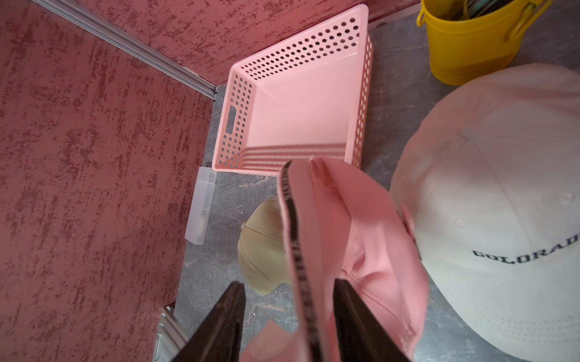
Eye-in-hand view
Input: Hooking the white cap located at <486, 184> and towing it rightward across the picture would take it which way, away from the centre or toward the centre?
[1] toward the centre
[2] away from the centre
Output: 2
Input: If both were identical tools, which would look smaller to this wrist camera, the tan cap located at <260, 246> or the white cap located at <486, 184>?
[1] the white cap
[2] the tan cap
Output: 2
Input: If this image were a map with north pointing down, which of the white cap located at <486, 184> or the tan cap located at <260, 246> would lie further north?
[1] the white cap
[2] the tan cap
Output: 2
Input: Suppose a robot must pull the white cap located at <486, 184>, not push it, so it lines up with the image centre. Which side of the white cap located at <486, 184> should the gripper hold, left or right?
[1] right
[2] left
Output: 2
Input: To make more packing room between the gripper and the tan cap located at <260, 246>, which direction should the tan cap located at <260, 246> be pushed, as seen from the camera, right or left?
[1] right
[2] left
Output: 2
